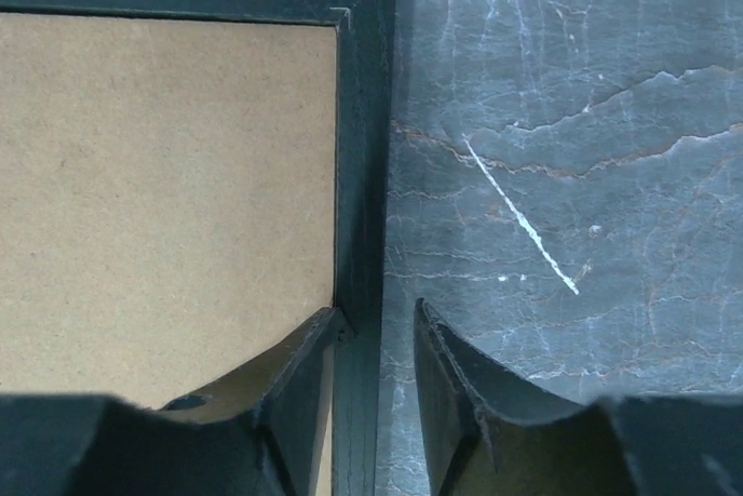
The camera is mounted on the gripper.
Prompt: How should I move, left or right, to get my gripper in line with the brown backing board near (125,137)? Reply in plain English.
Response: The brown backing board? left.

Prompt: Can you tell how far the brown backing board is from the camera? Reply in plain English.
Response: About 14.4 cm from the camera.

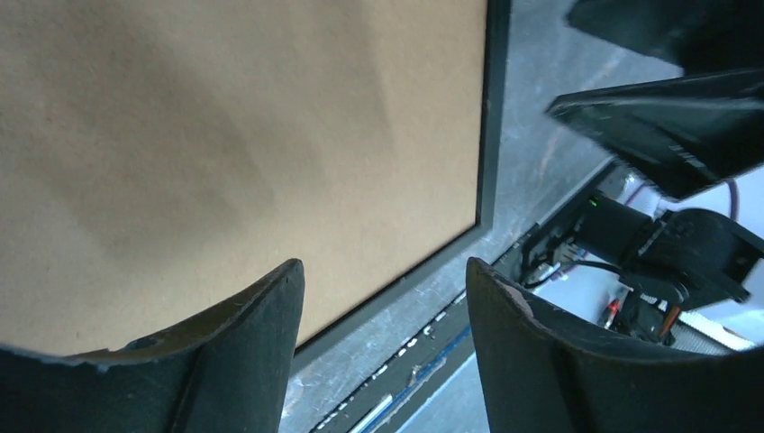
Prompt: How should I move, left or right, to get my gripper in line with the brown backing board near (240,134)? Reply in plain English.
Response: The brown backing board? left.

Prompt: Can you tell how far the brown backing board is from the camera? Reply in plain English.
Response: About 14.7 cm from the camera.

